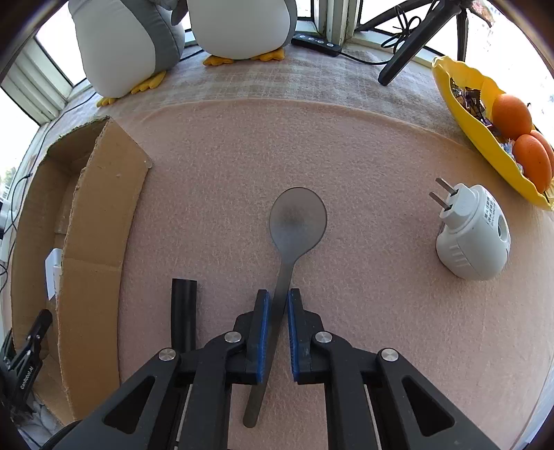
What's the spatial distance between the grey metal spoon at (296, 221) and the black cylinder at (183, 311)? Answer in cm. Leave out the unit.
9
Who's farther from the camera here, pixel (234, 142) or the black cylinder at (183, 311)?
pixel (234, 142)
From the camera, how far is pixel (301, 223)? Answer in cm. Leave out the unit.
13
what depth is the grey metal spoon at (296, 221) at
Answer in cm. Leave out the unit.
13
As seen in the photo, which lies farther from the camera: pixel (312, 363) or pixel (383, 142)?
pixel (383, 142)
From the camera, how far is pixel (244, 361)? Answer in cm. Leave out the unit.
7
